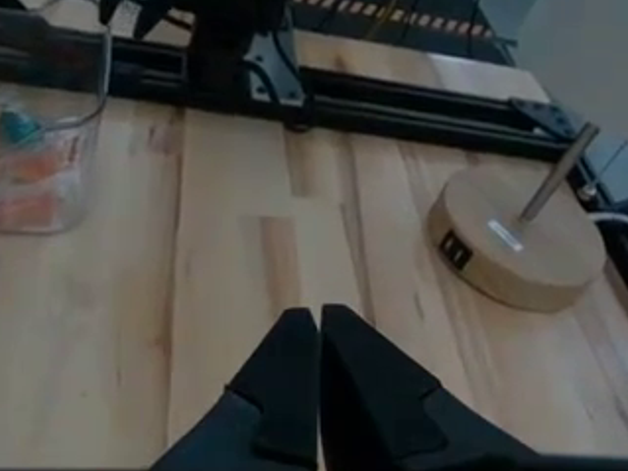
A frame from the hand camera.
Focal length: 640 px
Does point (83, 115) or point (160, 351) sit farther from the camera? point (83, 115)
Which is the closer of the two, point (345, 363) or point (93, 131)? point (345, 363)
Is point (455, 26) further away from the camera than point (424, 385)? yes
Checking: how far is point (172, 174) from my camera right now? 0.520 m
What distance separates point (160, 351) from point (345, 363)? 0.341 m
